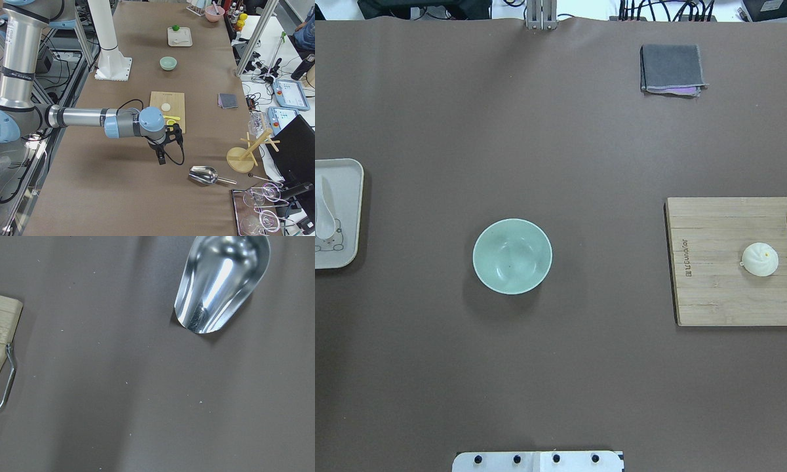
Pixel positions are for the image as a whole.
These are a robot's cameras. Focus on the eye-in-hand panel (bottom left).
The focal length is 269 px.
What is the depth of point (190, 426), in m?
0.361
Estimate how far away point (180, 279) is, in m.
0.382
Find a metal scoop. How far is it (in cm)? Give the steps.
Position in the image: (222, 275)
Edge pixels: (185, 266), (254, 288)
Span in the image = √((254 - 185)² + (288 - 266)²) = 72 px
True span ≈ 9.5 cm
Distance = focal length × true span / span in the image = 269 × 9.5 / 72 = 35.5 cm
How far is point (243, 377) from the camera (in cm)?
36.3
